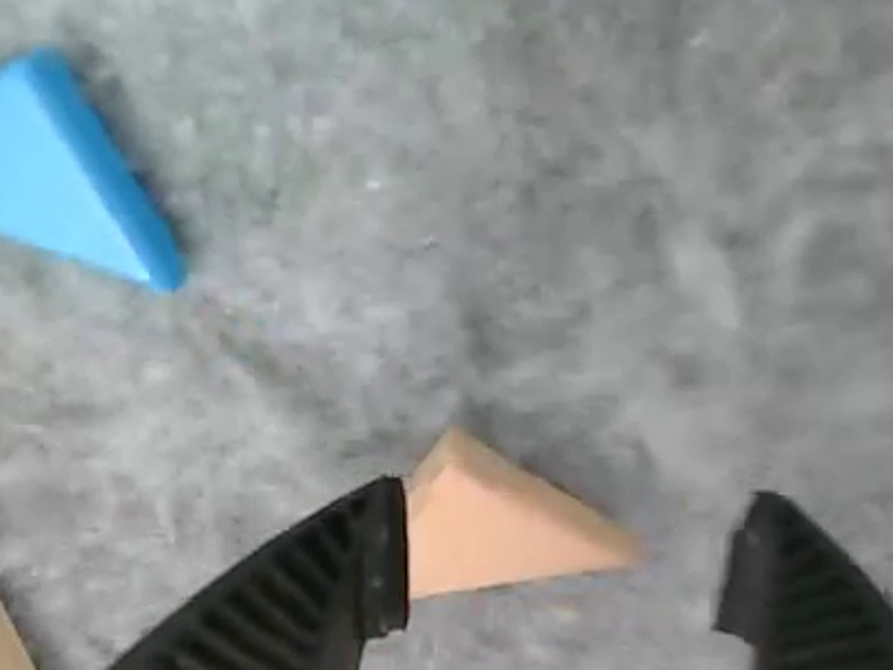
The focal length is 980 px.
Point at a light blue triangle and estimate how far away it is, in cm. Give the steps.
Pixel: (9, 156)
Edges: (2, 234), (61, 60)
Span in pixels = √((61 − 2)² + (234 − 60)²) = 184 px
Actual span ≈ 2.4 cm
Depth = focal length × actual span ÷ span in pixels = 980 × 2.4 ÷ 184 = 12.8 cm
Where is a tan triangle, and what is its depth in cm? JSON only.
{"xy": [491, 524], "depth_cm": 14.3}
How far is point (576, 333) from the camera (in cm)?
14.3
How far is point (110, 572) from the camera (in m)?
0.161
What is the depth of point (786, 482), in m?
0.152
